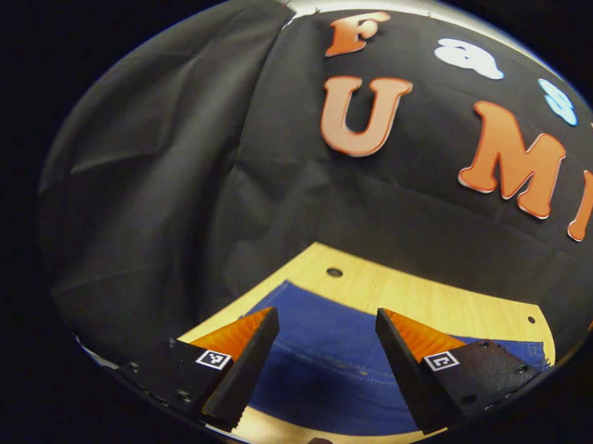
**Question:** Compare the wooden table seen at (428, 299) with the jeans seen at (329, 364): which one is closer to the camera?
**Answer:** the jeans

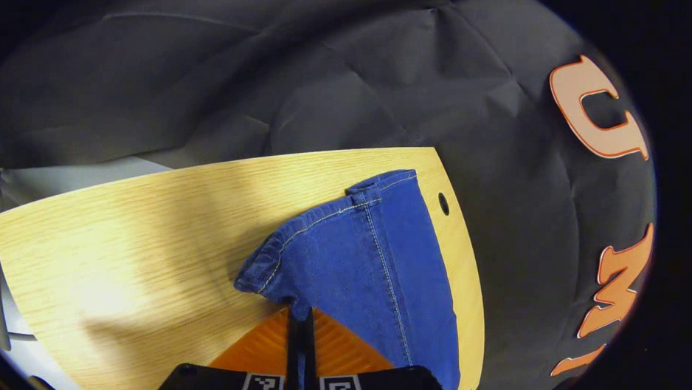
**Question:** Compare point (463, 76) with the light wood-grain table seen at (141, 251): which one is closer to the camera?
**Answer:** the light wood-grain table seen at (141, 251)

